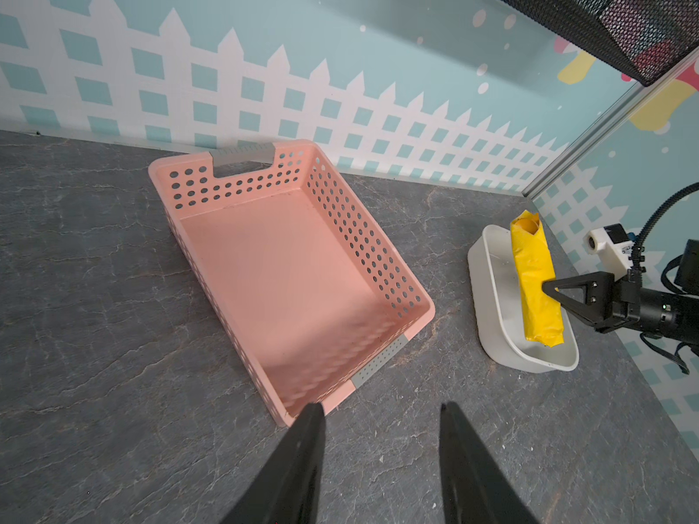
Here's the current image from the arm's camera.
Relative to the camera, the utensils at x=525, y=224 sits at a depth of 45.3 cm.
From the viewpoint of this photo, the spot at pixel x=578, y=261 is 72.8 cm away.
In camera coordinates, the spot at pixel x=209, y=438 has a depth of 29.8 cm.
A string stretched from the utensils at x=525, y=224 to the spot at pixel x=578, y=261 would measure 43.3 cm.
